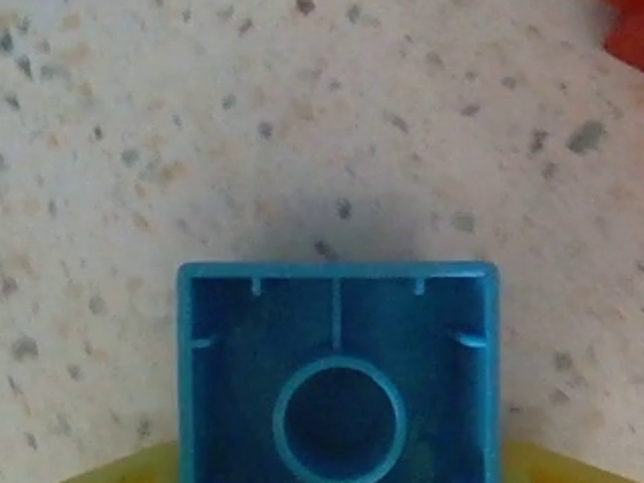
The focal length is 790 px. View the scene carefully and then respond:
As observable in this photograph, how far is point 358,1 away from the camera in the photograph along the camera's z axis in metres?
0.10

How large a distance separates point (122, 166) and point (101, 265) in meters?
0.01

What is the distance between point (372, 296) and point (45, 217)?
44mm

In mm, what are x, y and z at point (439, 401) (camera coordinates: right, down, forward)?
(13, 18, 90)

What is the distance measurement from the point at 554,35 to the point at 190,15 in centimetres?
4.9

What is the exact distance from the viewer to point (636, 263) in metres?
0.10

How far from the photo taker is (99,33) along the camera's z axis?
0.10 meters

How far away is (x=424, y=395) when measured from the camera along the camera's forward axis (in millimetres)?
90

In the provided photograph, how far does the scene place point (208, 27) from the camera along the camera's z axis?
10.3 cm

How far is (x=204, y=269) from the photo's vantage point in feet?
0.26

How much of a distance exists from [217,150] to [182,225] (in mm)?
11

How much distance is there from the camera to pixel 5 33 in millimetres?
103

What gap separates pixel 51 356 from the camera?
101mm

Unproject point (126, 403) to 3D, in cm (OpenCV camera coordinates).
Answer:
(-2.5, 2.0, 10.1)

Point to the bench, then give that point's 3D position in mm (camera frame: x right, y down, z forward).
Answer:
(85, 104), at (-31, -18, 103)
